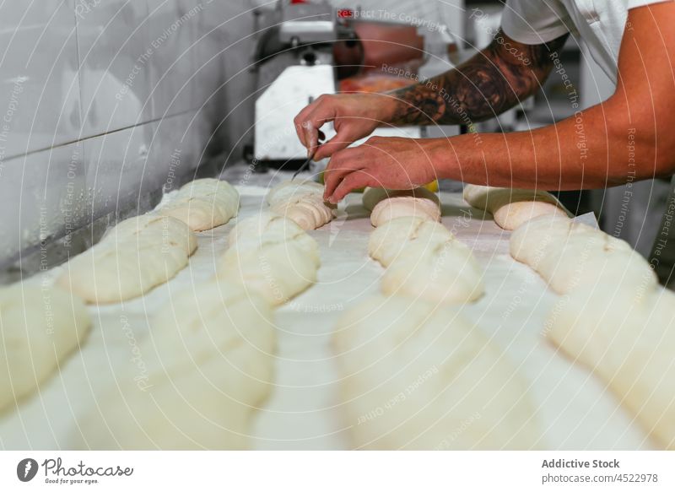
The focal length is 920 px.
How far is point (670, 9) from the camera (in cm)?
59.2
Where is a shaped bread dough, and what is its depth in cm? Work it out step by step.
Position in the image: (428, 381)
Edge pixels: (333, 338), (539, 431)
Apparent size = sqrt((539 - 333)^2 + (431 - 338)^2) = 226 px
Physical size: about 12.5 cm
Depth = focal length * physical size / apparent size = 920 * 12.5 / 226 = 50.9 cm
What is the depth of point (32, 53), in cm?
61.1
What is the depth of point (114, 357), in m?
0.531
